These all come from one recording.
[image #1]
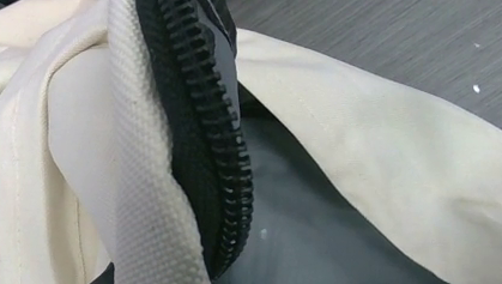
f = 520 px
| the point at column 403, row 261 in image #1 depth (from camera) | 338 millimeters |
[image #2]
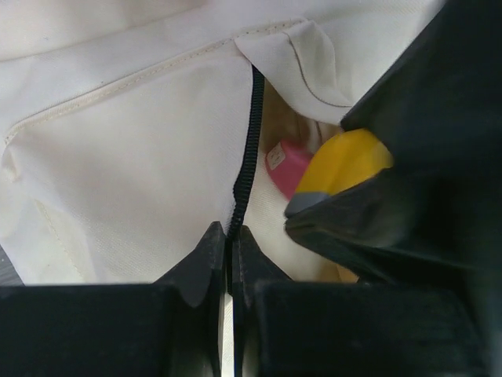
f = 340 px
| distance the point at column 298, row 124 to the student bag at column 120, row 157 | 104 millimeters |
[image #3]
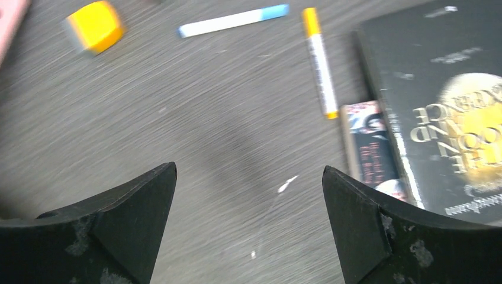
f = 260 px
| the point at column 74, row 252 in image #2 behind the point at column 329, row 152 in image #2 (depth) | 60 millimeters |
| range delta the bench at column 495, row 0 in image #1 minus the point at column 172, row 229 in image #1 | 299 millimeters |
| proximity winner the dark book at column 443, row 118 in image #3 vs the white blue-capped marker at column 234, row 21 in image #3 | The dark book |
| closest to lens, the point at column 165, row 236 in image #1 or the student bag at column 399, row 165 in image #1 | The point at column 165, row 236 in image #1 |
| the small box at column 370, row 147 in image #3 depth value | 259 millimeters |
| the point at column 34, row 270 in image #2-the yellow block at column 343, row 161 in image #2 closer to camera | The yellow block at column 343, row 161 in image #2 |
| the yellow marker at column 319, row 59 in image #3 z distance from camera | 278 millimeters |
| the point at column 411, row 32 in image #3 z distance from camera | 244 millimeters |
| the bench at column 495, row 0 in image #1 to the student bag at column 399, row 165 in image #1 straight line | 163 millimeters |
